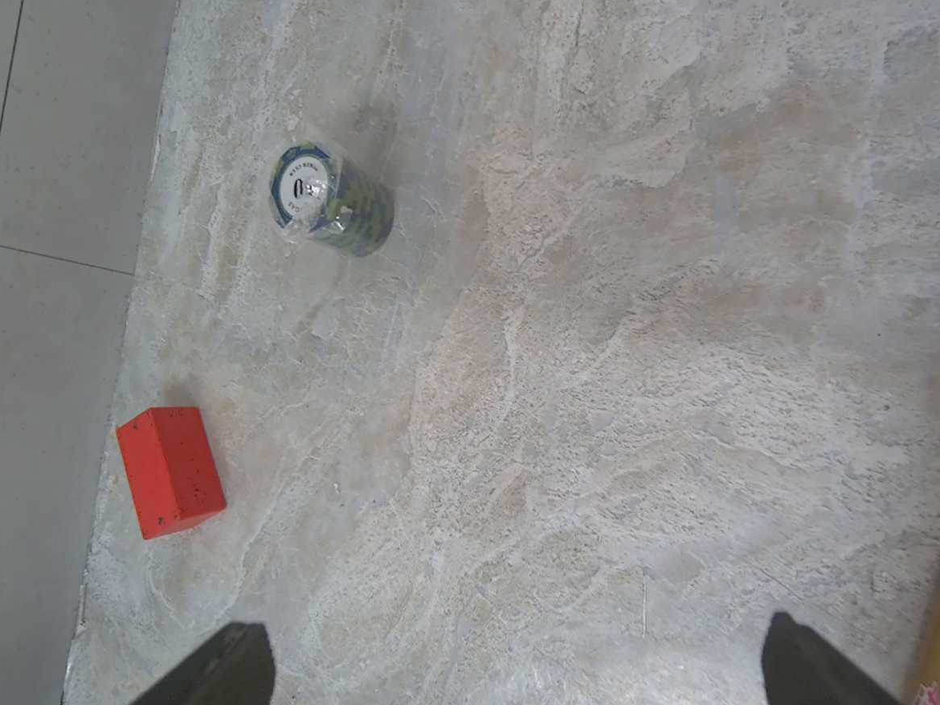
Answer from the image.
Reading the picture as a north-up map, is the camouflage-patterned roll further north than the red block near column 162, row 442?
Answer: yes
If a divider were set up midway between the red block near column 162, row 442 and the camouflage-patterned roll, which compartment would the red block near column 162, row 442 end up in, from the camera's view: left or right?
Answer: left
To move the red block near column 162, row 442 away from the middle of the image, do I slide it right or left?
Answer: left
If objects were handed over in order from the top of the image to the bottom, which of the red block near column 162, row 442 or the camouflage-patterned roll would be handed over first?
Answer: the camouflage-patterned roll
